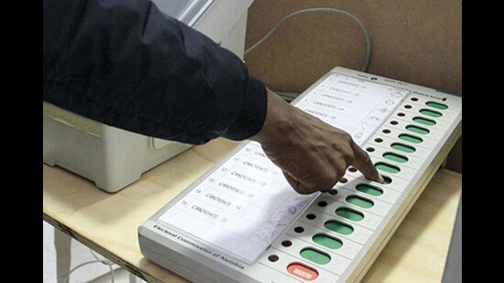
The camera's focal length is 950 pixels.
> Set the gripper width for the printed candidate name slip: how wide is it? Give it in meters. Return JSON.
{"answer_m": 0.12}
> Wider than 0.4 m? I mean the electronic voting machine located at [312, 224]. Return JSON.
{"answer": false}
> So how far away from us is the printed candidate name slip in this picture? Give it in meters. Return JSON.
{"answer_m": 1.27}
